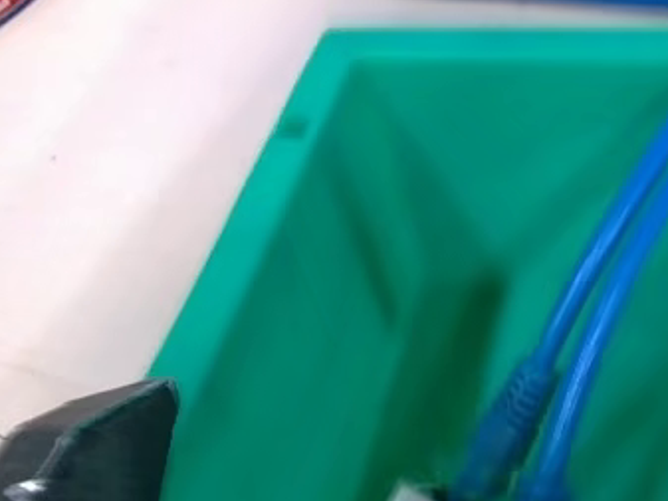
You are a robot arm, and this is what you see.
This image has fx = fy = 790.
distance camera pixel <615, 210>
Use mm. Roughly 116 millimeters
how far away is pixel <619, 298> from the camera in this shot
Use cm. Roughly 11 centimeters
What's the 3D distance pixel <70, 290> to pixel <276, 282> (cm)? Roughly 13 centimeters
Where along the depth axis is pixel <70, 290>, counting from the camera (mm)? Roughly 251 millimeters
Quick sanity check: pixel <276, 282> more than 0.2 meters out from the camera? No
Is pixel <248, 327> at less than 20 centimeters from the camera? Yes
